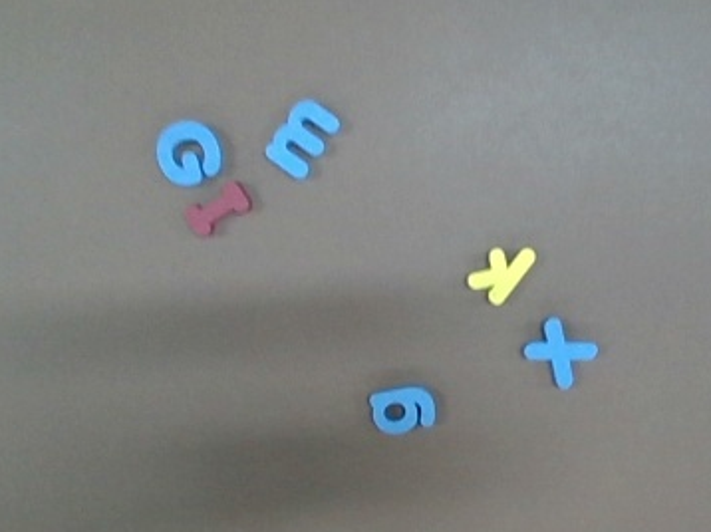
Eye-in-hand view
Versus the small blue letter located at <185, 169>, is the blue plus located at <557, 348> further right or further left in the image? Right
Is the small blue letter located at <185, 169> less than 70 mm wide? Yes
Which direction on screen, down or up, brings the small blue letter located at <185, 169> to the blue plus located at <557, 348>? Down
